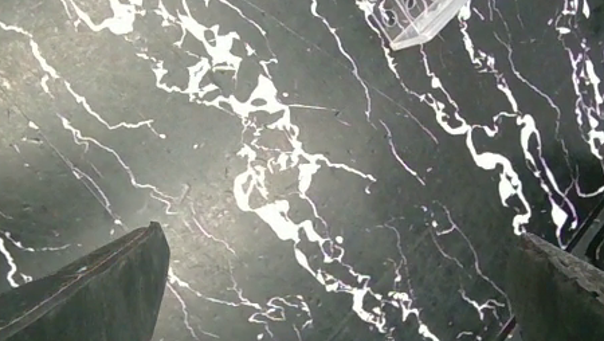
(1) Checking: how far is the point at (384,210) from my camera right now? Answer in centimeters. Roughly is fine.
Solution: 36cm.
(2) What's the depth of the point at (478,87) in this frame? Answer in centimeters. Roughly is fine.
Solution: 40cm.
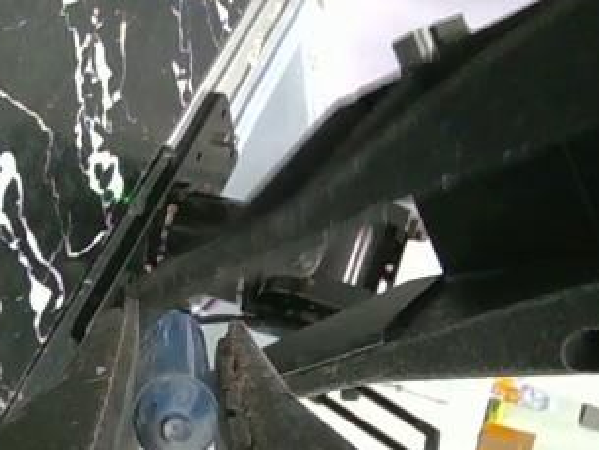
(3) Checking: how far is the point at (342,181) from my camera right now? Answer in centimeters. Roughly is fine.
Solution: 16cm.
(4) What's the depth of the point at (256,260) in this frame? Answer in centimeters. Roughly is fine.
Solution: 16cm.
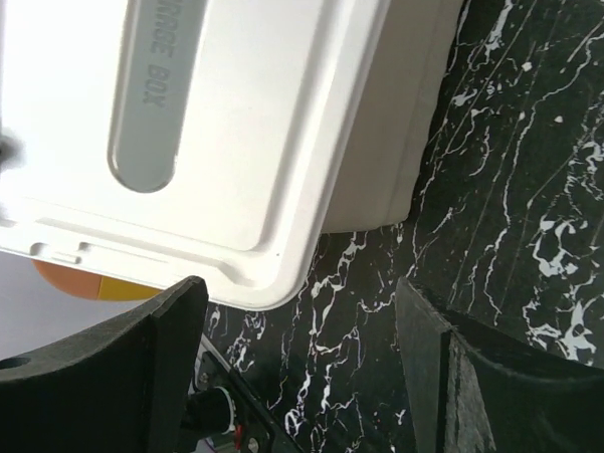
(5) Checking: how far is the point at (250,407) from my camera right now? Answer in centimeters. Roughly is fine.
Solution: 58cm.
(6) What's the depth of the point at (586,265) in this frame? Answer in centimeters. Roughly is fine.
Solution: 28cm.
